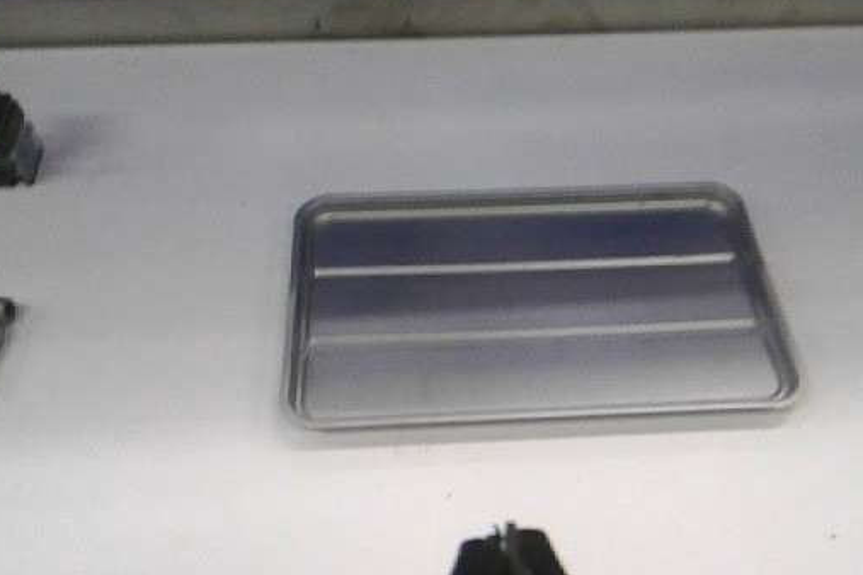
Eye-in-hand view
Whats the length of the grey metal tray seen at (467, 307)
Use centimetres. A rough figure will do.
Maybe 23 centimetres.
